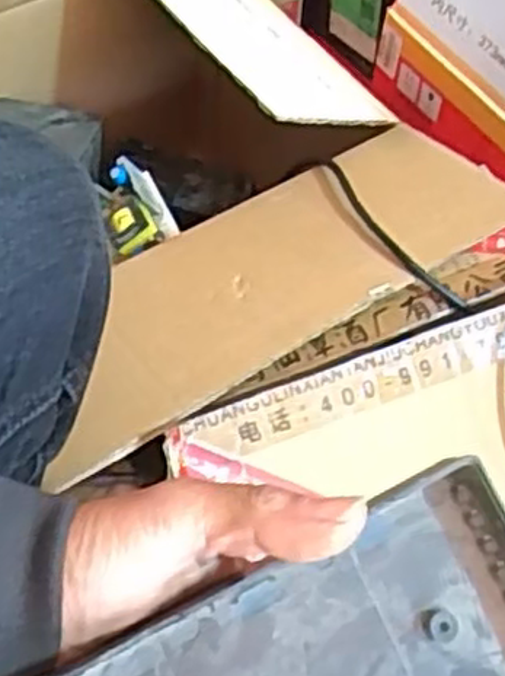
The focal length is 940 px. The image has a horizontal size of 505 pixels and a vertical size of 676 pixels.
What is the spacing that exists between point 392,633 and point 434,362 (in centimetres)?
22.7

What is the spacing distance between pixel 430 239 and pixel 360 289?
0.07 meters

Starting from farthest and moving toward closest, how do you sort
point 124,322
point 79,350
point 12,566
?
point 124,322, point 79,350, point 12,566

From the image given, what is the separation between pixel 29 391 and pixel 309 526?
6.08 inches

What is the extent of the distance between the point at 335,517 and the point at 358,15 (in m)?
0.79

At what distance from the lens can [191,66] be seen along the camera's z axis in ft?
2.91

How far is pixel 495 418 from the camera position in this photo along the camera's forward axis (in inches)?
21.52

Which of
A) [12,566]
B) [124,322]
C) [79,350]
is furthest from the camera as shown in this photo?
[124,322]

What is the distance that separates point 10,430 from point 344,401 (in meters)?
0.20

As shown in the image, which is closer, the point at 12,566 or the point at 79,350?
the point at 12,566

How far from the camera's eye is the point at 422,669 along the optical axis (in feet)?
1.10

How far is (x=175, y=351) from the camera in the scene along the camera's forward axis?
1.873 feet

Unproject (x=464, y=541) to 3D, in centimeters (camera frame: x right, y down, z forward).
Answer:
(7.4, 6.9, 34.1)

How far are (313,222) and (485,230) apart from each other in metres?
0.12

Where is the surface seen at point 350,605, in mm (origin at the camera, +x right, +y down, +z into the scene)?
(33, 89, 336)

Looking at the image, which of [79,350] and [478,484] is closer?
[478,484]

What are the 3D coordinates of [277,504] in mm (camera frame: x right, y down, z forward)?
(8, 50, 302)

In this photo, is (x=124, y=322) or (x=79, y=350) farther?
(x=124, y=322)

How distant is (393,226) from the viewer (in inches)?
24.71

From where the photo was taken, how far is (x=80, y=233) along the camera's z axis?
1.316 feet

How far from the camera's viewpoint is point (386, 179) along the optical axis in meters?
0.67

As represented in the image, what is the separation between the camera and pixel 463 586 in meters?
0.34

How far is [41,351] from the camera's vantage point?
1.291 ft
